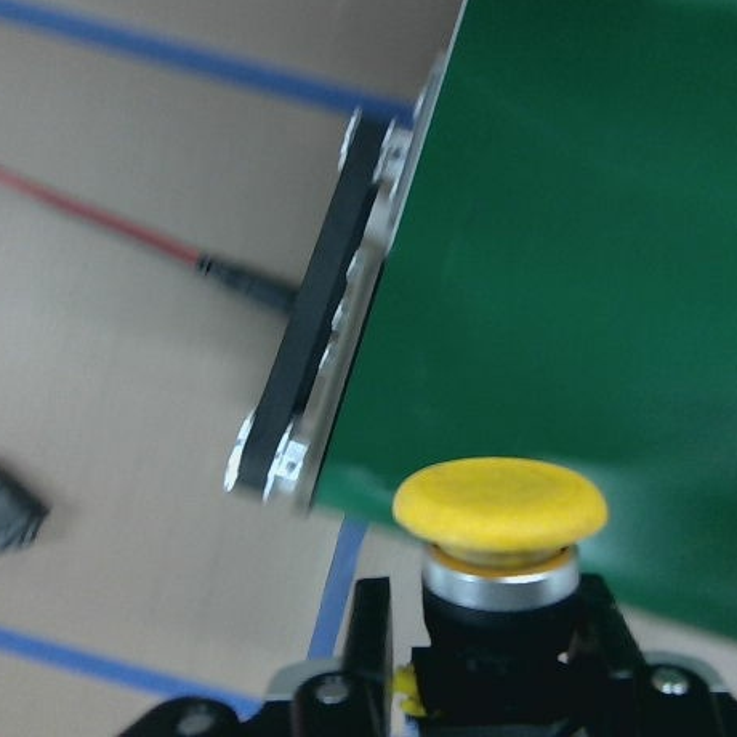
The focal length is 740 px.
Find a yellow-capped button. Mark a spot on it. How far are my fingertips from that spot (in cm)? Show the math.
Where the fingertips would meet: at (477, 622), depth ≈ 16.0 cm
Yellow-capped button: at (487, 508), depth ≈ 13.2 cm
Ahead = object depth − fingertip depth = 13.2 − 16.0 = -2.8 cm
Right of the fingertips ≈ 0.0 cm
Down from the fingertips ≈ -3.0 cm
Distance = √(ahead² + right² + down²) = √((-2.8)² + 0.0² + (-3.0)²) = 4.1 cm
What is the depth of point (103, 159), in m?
0.29
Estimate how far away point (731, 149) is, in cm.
21.0
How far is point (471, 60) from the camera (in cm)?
21.2
